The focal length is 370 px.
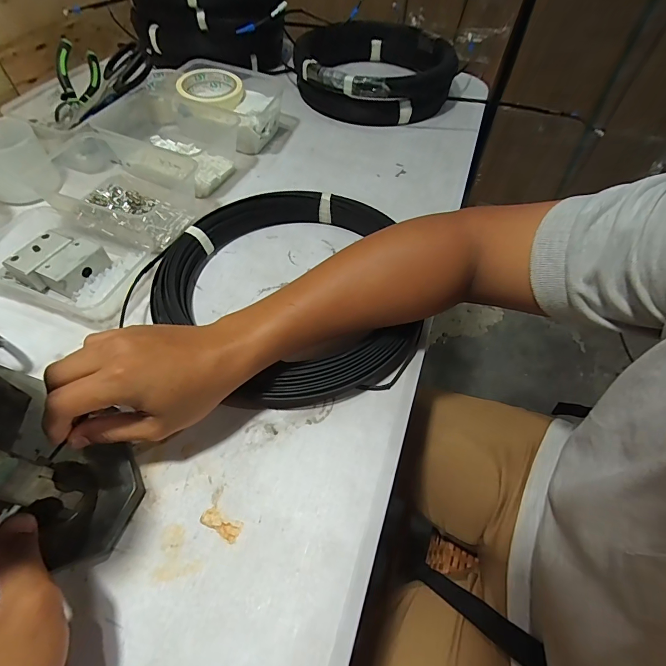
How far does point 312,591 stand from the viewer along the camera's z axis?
0.266m

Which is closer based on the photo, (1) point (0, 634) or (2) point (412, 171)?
(1) point (0, 634)

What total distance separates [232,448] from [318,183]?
40.5 cm

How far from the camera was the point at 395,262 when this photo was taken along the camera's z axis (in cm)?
31.7

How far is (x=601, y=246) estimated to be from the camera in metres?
0.251

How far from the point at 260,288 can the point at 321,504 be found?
24.7 cm

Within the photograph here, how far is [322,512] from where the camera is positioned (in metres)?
0.298

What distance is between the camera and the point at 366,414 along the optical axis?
34.7cm

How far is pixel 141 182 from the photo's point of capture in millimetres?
541

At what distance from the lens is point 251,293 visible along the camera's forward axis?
1.420ft

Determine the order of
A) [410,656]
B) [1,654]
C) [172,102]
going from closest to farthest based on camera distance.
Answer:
[1,654], [410,656], [172,102]

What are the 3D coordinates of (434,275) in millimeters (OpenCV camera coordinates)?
(88, -50, 318)

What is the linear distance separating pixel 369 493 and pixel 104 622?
207mm

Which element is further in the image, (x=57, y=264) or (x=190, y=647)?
(x=57, y=264)

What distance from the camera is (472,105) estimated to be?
0.616 meters

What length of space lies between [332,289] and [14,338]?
0.340m

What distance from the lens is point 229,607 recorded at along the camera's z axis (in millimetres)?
262

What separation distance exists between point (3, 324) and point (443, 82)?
0.723m

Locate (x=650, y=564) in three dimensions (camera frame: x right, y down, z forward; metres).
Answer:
(0.181, 0.132, 0.211)

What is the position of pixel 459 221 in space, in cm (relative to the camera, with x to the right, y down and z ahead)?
(11.4, -10.0, 33.1)

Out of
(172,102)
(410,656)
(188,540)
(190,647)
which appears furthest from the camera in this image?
(172,102)

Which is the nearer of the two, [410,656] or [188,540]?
[188,540]

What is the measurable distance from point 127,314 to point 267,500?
0.843ft
